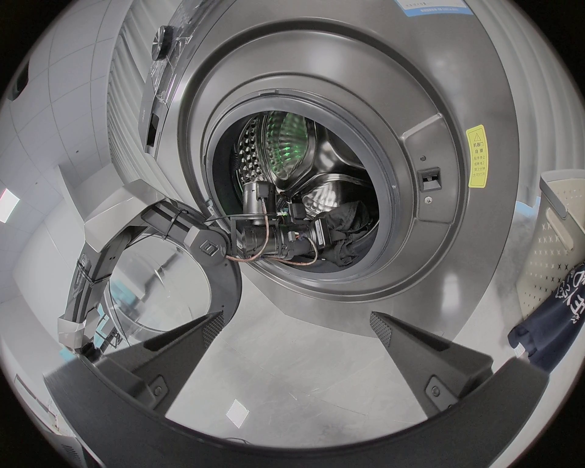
Work out how far the surface at (218, 217) is from the black garment located at (350, 225). Roughly is fine.
29cm
The black garment located at (350, 225) is it farther from camera than the surface at (369, 248)?
Yes
Range to the surface at (218, 217)? Roughly is fine.
34cm
I want to know how far the surface at (325, 348) is from the camera. Roughly is fine.
45cm
Tell me the distance between the surface at (352, 219) and the surface at (325, 348). Roughly is fine.
44cm
The surface at (352, 219): more than 22cm from the lens or not?
Yes
From where this photo was taken, how far away is the surface at (349, 226)? Roughly is fine.
30cm
Estimate the distance that separates the surface at (324, 319) and the surface at (369, 248). Roughly is fine.
33cm
